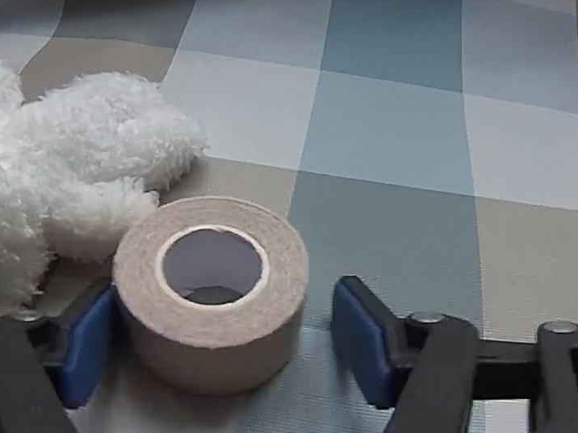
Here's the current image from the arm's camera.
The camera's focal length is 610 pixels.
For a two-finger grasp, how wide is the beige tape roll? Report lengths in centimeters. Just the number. 4.2
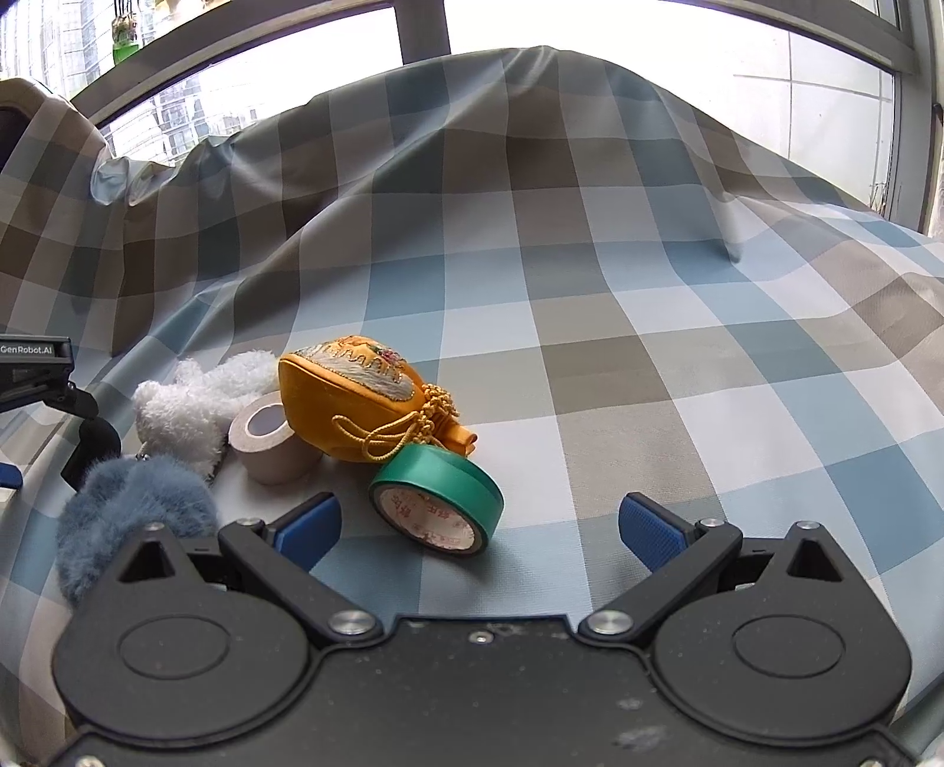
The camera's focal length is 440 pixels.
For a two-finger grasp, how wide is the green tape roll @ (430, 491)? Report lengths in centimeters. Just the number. 4.3
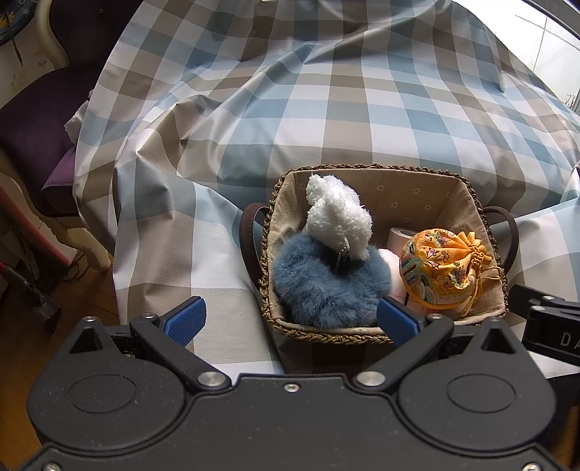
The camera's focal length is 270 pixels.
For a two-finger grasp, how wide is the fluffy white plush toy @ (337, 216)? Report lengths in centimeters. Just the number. 5.4
